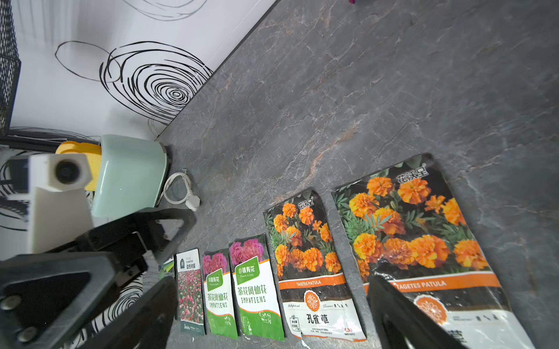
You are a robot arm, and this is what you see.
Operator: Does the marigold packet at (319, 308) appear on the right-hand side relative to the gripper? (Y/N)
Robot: Y
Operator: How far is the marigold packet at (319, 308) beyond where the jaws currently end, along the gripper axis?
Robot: 3.7 inches
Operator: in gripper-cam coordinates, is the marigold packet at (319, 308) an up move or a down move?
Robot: down
